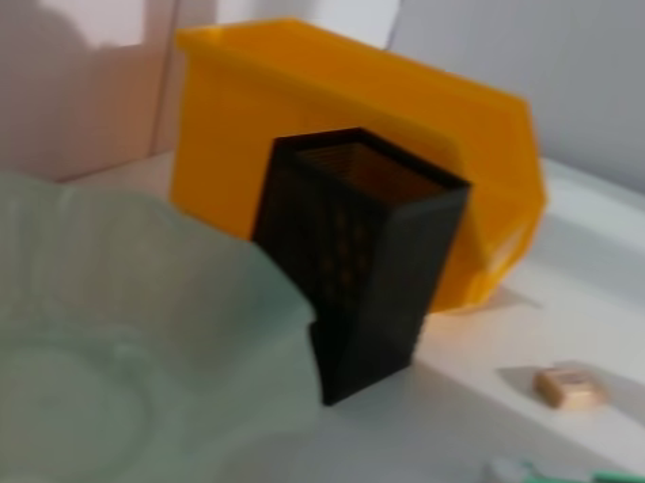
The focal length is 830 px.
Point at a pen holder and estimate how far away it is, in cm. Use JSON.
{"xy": [368, 248], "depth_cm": 35.9}
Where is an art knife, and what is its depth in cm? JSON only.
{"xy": [611, 480], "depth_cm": 37.2}
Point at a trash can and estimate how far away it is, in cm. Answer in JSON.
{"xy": [245, 126], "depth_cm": 49.4}
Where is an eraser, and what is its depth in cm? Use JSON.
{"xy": [570, 388], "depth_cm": 43.1}
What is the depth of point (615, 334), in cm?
52.9
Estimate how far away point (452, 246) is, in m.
0.436
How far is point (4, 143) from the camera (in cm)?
49.5
